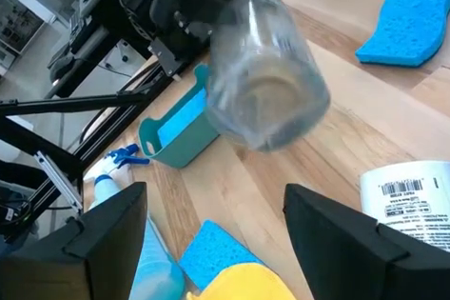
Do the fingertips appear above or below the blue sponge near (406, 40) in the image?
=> Below
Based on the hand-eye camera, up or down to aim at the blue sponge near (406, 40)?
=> Up
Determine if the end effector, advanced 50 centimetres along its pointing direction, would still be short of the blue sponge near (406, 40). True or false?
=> False
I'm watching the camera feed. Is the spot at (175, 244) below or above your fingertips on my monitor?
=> Below
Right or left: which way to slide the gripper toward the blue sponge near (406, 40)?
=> Right
